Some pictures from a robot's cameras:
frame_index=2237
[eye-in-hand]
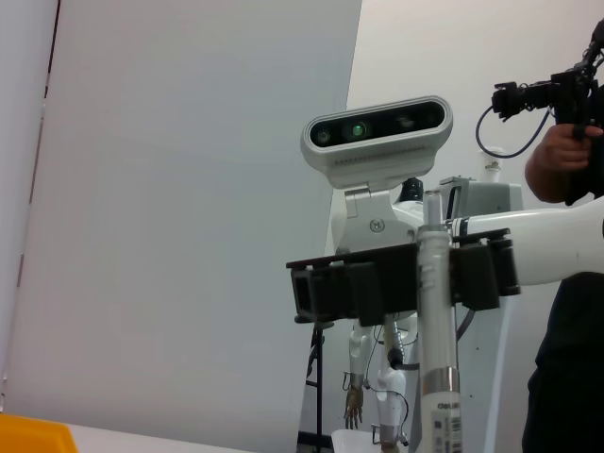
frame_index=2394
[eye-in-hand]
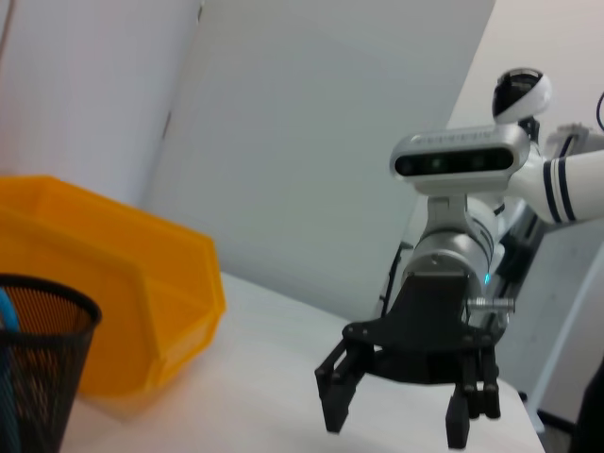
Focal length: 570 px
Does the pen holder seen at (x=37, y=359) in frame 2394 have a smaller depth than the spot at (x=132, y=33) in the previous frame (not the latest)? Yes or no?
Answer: yes
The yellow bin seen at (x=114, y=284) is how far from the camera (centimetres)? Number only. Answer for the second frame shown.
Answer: 41.6
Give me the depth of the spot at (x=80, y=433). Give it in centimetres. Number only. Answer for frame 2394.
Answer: 39.8
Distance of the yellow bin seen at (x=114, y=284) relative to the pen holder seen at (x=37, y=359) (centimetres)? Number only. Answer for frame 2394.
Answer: 11.9
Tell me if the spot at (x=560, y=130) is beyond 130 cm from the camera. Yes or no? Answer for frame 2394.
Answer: yes
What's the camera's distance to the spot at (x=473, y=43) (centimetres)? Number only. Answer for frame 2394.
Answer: 80.7
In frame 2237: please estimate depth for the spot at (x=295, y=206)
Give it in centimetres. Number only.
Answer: 77.6
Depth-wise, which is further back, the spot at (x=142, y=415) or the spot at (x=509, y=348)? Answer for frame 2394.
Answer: spot at (x=509, y=348)
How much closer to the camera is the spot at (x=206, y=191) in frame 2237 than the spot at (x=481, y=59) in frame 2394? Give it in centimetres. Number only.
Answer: 177.6
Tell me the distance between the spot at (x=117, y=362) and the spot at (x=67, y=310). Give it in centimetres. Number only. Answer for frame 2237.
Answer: 9.8
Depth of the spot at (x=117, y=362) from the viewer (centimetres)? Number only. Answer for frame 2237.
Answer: 77.9
